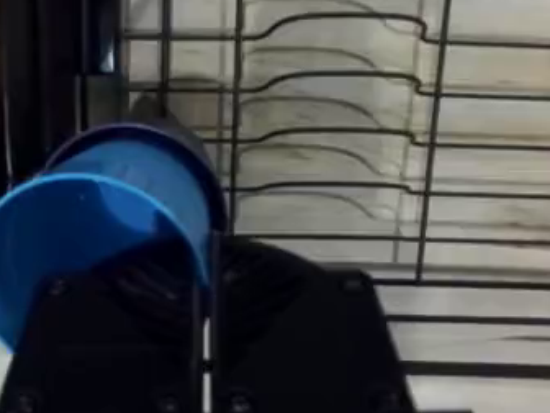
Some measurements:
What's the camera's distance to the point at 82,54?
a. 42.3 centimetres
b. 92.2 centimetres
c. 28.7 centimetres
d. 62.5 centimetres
c.
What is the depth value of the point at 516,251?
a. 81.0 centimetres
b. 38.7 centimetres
b.
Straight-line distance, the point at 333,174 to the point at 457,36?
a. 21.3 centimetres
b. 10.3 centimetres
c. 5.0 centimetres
b.
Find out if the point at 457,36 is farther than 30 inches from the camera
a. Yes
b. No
b.
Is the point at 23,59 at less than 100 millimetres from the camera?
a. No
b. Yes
a.
